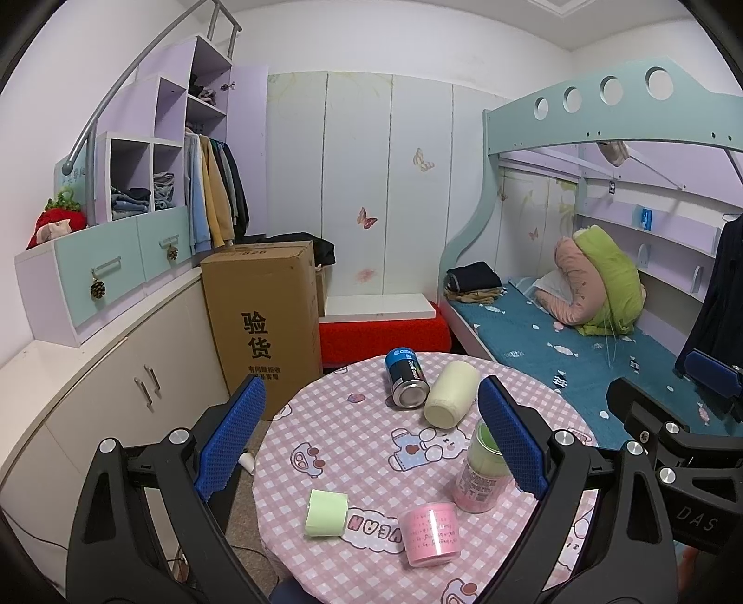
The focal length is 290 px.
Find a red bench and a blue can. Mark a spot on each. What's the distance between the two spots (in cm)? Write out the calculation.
Red bench: pixel (386, 337), depth: about 154.0 cm
Blue can: pixel (407, 377), depth: about 45.9 cm
Gap across the image: about 8.2 cm
Depth gap = 154.0 - 45.9 = 108.1 cm
Distance = sqrt(gap across the image^2 + depth gap^2) = sqrt(8.2^2 + 108.1^2) = 108.4 cm
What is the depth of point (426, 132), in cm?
151.0
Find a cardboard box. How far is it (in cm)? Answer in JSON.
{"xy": [265, 321], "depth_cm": 109.0}
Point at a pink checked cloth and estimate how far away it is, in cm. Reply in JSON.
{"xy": [372, 446], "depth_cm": 39.1}
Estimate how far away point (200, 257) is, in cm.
115.2
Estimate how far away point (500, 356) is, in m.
1.105
